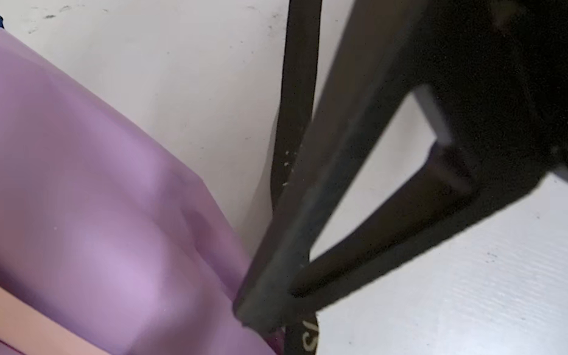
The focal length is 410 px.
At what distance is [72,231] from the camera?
129 millimetres

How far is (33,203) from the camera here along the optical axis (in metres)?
0.125

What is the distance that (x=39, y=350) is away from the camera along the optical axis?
13.1cm

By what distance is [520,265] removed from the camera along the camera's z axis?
0.856 feet

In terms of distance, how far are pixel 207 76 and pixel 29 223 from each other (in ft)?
0.671

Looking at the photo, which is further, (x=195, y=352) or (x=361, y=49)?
(x=195, y=352)

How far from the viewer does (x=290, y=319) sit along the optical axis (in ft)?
0.344

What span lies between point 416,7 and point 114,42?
0.293 m

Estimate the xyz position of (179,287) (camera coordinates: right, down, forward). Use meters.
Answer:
(-0.038, 0.038, 0.144)

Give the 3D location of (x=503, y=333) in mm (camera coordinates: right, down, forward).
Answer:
(111, 79, 240)

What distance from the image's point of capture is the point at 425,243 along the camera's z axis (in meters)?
0.111

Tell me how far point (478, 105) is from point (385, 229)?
3.2cm

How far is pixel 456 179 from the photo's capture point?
115 millimetres

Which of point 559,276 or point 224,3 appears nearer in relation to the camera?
point 559,276

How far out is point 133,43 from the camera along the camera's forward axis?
31.8cm

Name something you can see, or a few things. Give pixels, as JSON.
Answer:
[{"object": "black lettered ribbon", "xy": [301, 38]}]

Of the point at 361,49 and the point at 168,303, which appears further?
the point at 168,303
